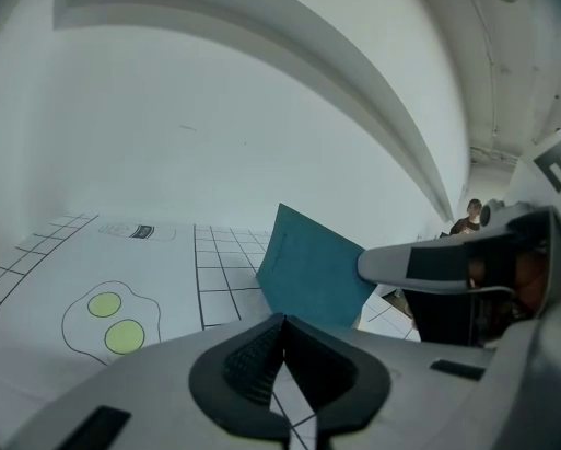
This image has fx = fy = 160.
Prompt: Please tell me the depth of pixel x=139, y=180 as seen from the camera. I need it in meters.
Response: 0.376 meters

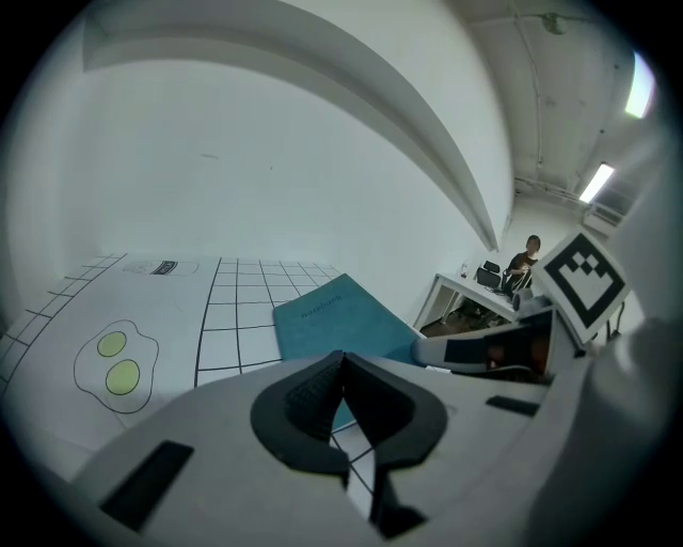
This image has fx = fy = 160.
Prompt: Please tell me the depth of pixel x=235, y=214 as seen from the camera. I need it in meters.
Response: 0.399 meters

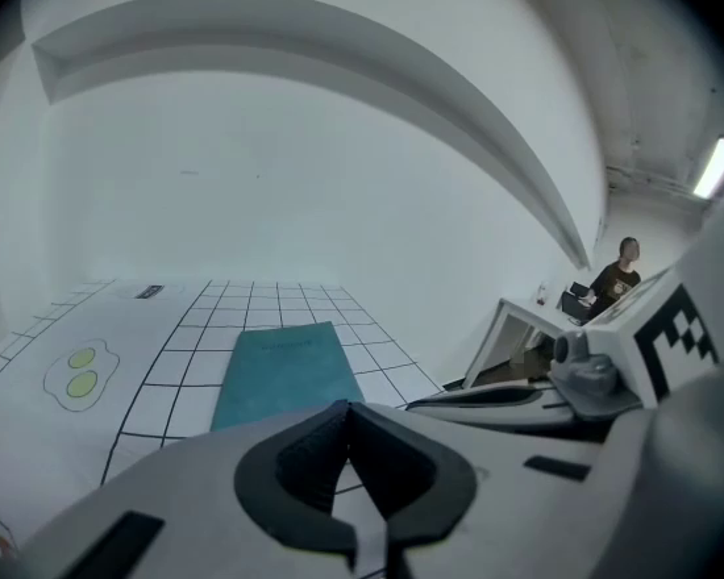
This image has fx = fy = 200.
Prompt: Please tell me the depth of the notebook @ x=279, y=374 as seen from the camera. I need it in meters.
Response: 0.204 meters

